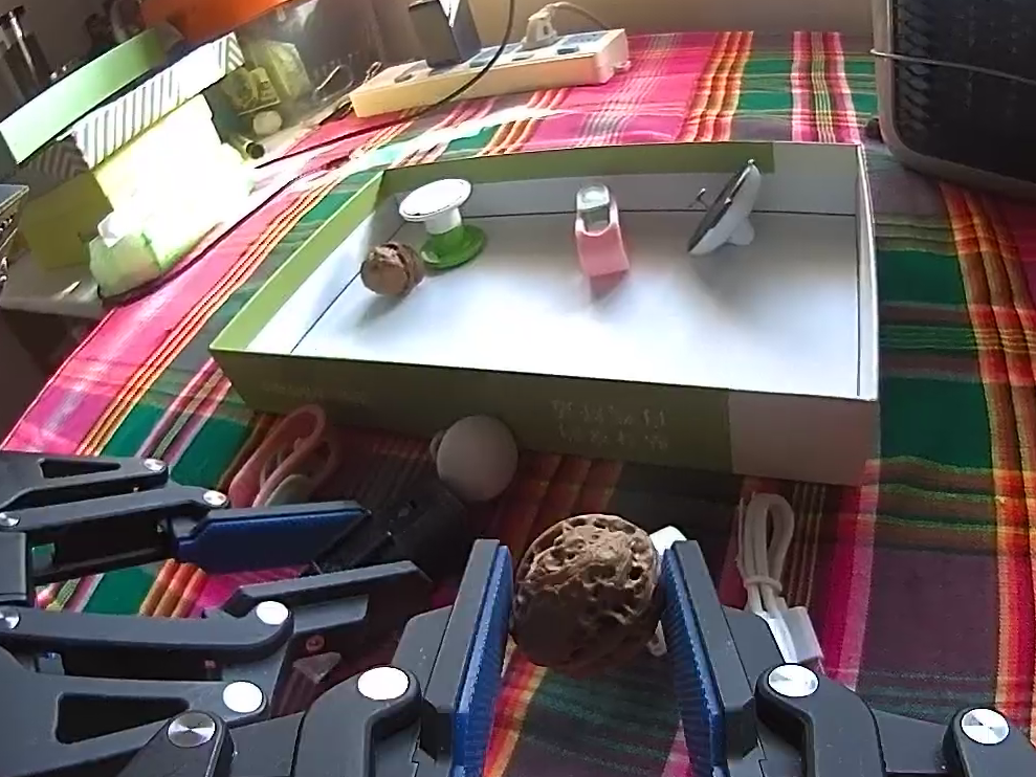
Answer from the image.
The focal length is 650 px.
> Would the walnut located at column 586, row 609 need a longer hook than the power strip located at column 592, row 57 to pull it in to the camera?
No.
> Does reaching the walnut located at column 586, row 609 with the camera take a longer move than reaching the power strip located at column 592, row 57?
No.
